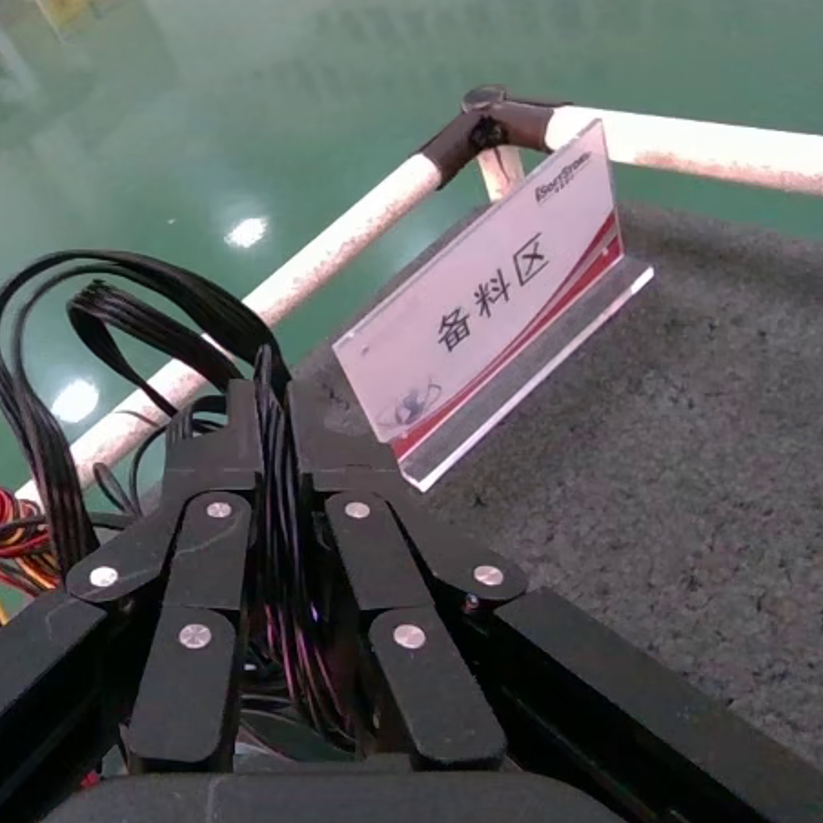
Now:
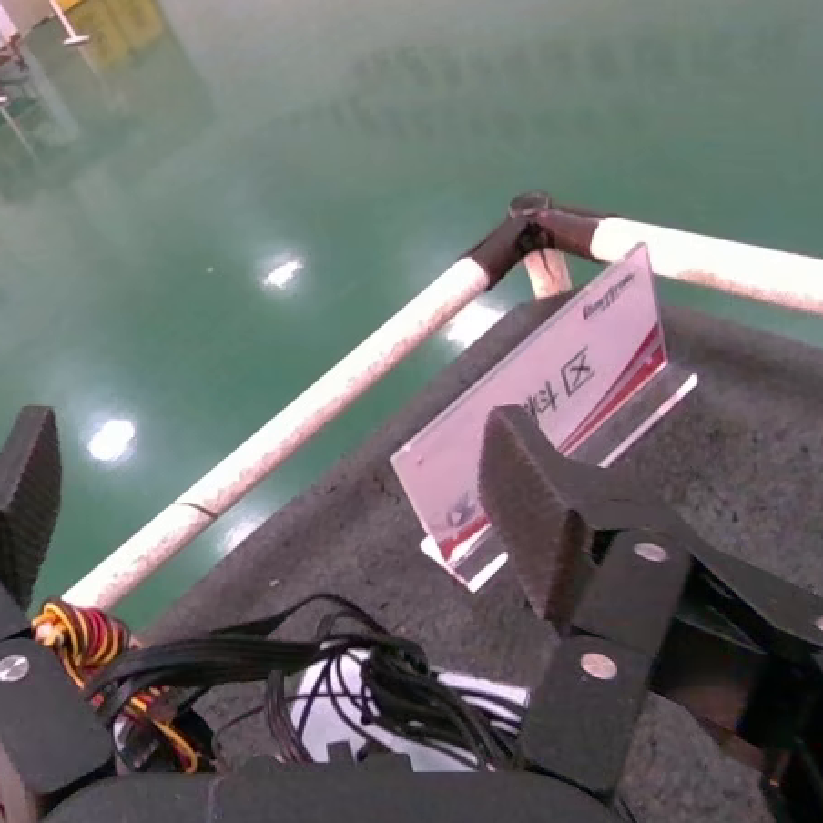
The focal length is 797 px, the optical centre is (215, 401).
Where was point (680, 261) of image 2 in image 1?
[637, 142]
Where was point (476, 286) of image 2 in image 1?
[427, 184]
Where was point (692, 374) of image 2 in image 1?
[649, 266]
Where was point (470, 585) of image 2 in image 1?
[420, 485]
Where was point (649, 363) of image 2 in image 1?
[605, 254]
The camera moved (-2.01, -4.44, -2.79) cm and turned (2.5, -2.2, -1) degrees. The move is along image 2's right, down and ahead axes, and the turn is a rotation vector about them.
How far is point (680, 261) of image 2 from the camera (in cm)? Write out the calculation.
Same point in image 1: (637, 142)
Lens distortion: small
With the camera's turn undone = (637, 142) rotated by (-2.5, 2.2, 1) degrees = (675, 183)
Parallax in y = 183 - 261 = -78 px
Pixels from centre = 183 - 401 = -218 px
Depth = (focal length × move down - pixels from centre × move ahead) / parallax = (797 × (-4.44) - (-218) × (-2.79)) / (-78) = (-3538.68 - 608.22) / (-78) = -4146.9 / (-78) = 53.2 cm
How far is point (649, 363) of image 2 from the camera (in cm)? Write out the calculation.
Same point in image 1: (605, 254)
Lens distortion: small
With the camera's turn undone = (605, 254) rotated by (-2.5, 2.2, 1) degrees = (643, 294)
Parallax in y = 294 - 363 = -69 px
Pixels from centre = 294 - 401 = -107 px
Depth = (focal length × move down - pixels from centre × move ahead) / parallax = (797 × (-4.44) - (-107) × (-2.79)) / (-69) = (-3538.68 - 298.53) / (-69) = -3837.21 / (-69) = 55.6 cm
